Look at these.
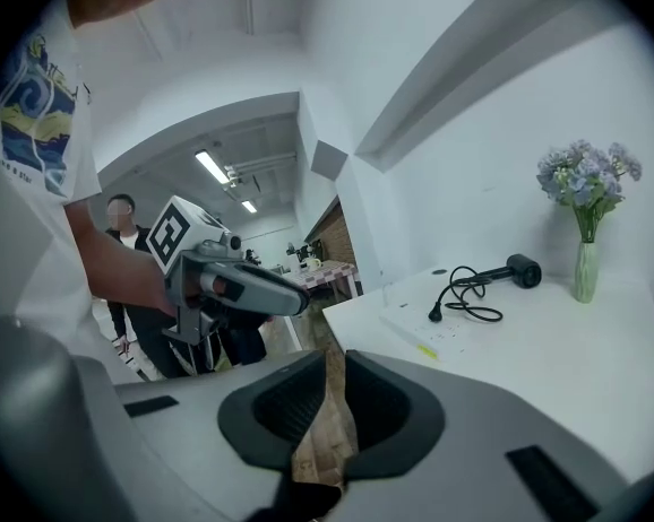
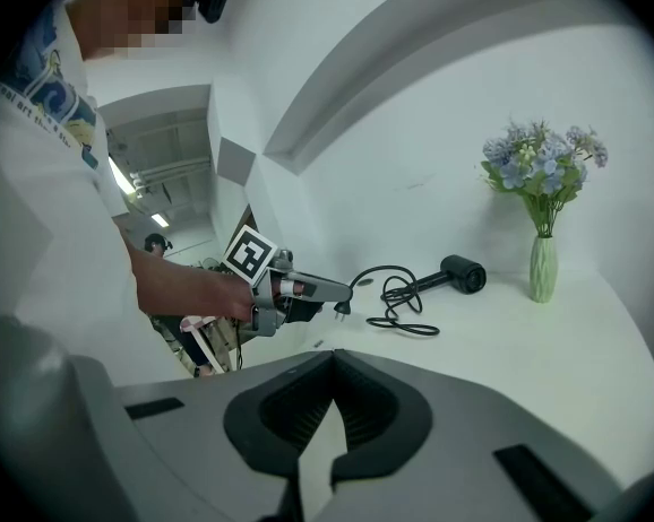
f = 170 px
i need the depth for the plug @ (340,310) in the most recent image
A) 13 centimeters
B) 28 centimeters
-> B) 28 centimeters
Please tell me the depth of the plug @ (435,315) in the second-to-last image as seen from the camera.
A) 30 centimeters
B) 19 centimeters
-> A) 30 centimeters
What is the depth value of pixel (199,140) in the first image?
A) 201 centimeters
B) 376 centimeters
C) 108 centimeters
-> A) 201 centimeters
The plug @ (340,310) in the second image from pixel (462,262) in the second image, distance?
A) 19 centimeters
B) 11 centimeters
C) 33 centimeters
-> C) 33 centimeters
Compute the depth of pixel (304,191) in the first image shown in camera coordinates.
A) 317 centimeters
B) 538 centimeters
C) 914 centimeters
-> A) 317 centimeters
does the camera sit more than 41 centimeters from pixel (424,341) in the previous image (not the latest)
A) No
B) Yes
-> A) No
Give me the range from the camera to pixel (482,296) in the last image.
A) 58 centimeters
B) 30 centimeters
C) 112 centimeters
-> B) 30 centimeters
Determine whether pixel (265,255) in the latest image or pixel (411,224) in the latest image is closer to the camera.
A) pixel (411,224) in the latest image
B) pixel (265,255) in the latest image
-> B) pixel (265,255) in the latest image
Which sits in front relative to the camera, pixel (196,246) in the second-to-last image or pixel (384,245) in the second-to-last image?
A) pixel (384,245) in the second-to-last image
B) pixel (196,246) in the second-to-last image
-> B) pixel (196,246) in the second-to-last image
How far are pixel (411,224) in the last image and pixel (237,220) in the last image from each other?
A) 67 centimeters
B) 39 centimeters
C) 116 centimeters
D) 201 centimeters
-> D) 201 centimeters
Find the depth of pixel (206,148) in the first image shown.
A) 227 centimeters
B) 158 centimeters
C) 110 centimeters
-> A) 227 centimeters
